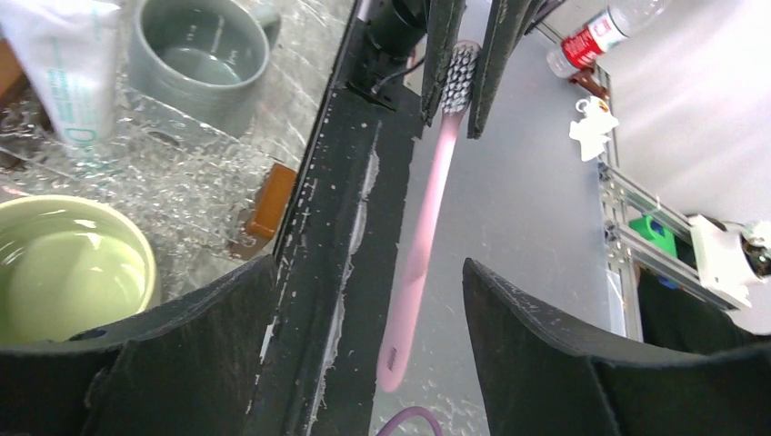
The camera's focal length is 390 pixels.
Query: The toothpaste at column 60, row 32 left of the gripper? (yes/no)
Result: Yes.
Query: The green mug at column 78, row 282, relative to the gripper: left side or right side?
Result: Left.
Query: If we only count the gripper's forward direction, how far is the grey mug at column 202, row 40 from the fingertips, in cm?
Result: 26.5cm.
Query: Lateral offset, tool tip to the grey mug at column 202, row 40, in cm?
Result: 16.1cm to the left.
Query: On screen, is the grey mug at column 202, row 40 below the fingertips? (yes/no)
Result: No.
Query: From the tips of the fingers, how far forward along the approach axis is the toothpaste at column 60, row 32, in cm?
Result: 10.2cm.
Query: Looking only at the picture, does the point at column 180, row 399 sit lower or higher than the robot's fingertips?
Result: Lower.
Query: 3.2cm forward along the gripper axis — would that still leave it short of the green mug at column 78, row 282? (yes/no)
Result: Yes.
